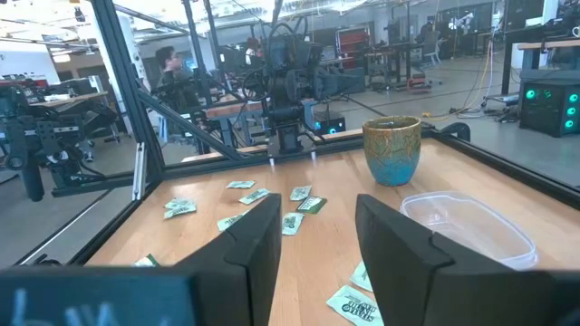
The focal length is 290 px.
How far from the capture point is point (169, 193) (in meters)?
0.688

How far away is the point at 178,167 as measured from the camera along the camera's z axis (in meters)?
0.820

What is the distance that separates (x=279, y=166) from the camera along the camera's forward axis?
0.746 meters

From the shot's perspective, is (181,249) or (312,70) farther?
(312,70)

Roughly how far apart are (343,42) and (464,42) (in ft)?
5.627

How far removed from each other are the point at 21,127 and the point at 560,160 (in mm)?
3481

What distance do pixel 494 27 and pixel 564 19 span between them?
1162mm

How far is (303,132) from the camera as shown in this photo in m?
0.800

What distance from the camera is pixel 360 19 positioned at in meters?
3.945

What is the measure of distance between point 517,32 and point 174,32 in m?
3.940

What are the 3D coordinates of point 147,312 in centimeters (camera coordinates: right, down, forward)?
(-1.7, 1.8, 3.6)

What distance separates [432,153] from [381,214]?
647 millimetres

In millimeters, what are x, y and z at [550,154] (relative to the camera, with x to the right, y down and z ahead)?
(2379, -80, 2661)

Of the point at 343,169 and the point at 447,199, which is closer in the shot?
the point at 447,199

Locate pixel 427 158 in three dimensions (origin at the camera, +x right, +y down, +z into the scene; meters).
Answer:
(0.298, -0.011, 0.637)

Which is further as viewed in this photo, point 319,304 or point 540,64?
point 540,64

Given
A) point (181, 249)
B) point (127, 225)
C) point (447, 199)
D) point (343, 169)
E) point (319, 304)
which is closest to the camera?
point (319, 304)

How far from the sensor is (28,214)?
292.3 centimetres

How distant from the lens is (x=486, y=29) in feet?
13.136

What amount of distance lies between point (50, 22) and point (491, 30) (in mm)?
5952

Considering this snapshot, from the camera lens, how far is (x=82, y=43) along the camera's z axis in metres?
4.117

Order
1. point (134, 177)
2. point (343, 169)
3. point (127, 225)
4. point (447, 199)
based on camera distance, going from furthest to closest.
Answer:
point (134, 177) > point (343, 169) > point (127, 225) > point (447, 199)

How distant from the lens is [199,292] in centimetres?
3.5
